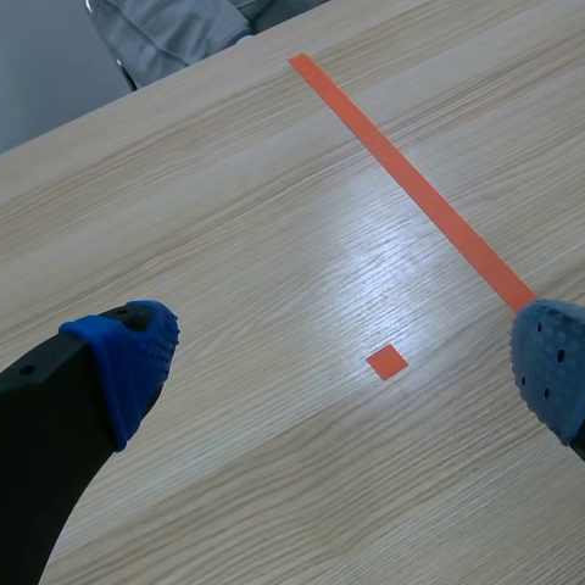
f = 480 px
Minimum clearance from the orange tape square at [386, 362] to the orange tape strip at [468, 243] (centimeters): 8.2 cm
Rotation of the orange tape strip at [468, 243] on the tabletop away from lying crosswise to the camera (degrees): 63 degrees
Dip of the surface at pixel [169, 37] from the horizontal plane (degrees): 36 degrees
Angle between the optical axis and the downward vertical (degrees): 31 degrees
